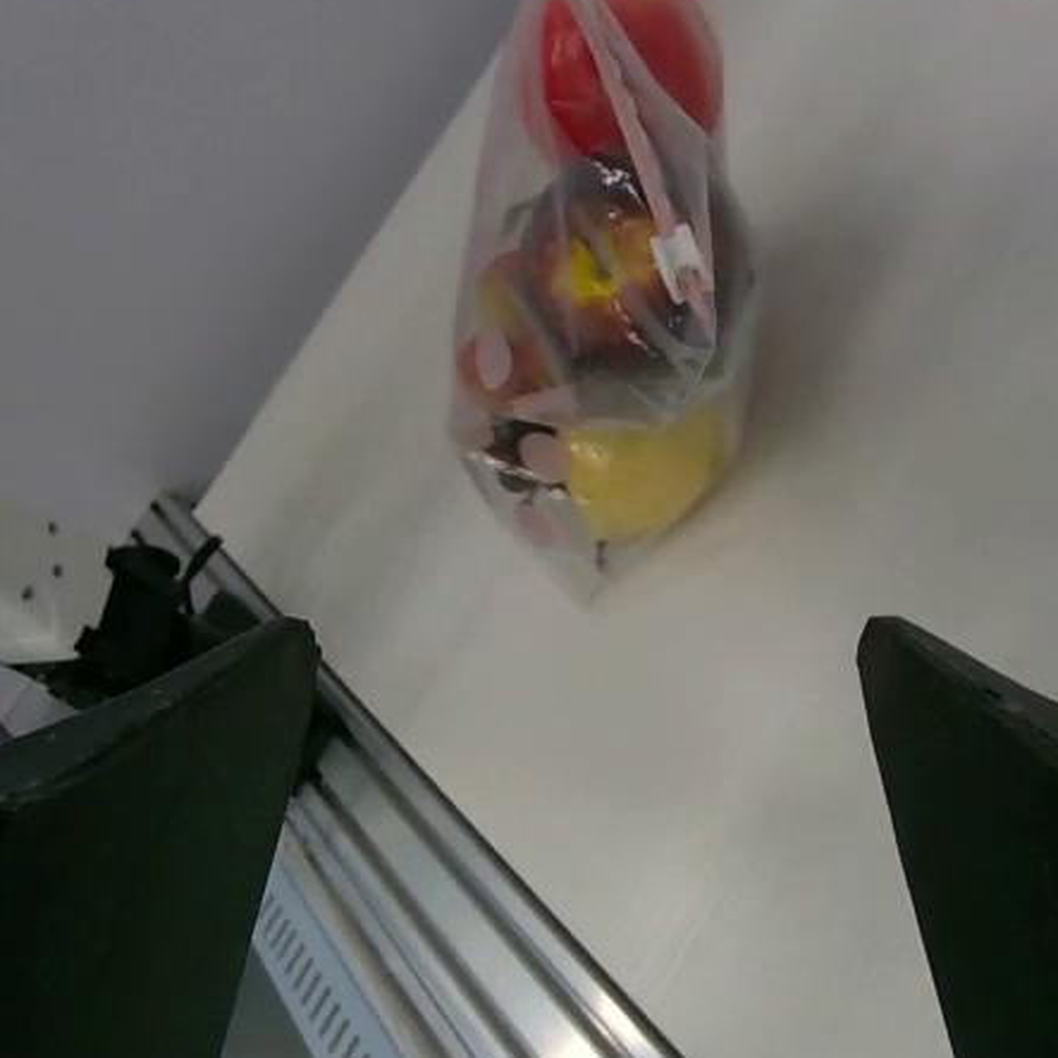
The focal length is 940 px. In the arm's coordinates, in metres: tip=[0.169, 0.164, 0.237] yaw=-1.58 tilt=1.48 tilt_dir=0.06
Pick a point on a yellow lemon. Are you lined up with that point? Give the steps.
Yellow lemon: at (646, 464)
Spot straight below the gripper: (992, 880)
Gap right in the image ≈ -0.084 m
Gap up in the image ≈ 0.159 m
Image right, in the arm's axes = (cos(yaw), sin(yaw)) = (cos(-1.58), sin(-1.58)) = (-0.009, -1.000)
Image up, in the arm's axes = (-sin(yaw), cos(yaw)) = (1.000, -0.009)
Move = gap right × image right + gap up × image up = -0.084 × (-0.009, -1.000) + 0.159 × (1.000, -0.009) = (0.160, 0.083) m
New position = tip + move = (0.169, 0.164) + (0.160, 0.083) = (0.329, 0.247) m
Length of the move = √(0.160² + 0.083²) = 0.180 m
Lined up (within 0.02 m)? 0.180 ≥ 0.02, so no
